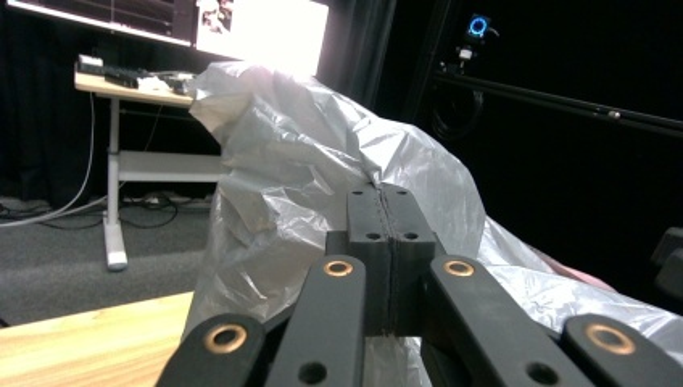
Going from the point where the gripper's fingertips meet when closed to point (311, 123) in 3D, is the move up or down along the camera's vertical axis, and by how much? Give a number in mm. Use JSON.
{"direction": "up", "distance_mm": 40}

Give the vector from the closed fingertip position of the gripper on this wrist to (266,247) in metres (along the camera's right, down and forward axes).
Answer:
(-0.040, 0.014, 0.025)

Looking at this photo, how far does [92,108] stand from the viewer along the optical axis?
1.573 meters

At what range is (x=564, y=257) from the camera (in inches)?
42.84

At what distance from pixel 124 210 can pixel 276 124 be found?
197.9 centimetres

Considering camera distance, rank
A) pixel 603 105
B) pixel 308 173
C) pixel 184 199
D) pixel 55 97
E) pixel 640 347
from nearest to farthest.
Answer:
1. pixel 640 347
2. pixel 308 173
3. pixel 603 105
4. pixel 55 97
5. pixel 184 199

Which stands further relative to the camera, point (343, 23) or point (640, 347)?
point (343, 23)

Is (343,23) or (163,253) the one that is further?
(343,23)

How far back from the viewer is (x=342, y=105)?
16.0cm

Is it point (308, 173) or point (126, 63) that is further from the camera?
point (126, 63)

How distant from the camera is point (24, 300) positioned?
1.156 m

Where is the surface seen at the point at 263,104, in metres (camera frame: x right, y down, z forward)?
(-0.037, -0.043, 0.165)

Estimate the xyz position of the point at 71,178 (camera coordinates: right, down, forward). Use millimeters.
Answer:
(-1287, -78, 1650)

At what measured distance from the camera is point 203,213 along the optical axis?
199.1cm

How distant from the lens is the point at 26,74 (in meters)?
1.456

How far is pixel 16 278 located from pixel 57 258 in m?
0.146

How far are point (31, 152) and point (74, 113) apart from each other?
0.875 feet

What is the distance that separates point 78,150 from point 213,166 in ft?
1.969

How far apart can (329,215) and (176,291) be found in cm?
144.3

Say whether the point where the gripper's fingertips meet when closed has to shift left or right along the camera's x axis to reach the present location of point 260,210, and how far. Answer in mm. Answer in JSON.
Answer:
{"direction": "left", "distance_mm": 44}

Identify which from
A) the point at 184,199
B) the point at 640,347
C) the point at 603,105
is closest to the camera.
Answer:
the point at 640,347

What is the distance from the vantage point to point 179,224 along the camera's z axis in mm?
1821

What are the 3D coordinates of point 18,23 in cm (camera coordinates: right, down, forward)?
(-128.7, -68.0, 138.7)

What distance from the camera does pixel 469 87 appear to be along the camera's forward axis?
1298 millimetres

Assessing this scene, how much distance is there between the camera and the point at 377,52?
2.381 m

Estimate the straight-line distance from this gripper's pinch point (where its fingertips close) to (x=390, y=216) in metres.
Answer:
0.020

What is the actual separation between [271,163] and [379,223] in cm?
7.8
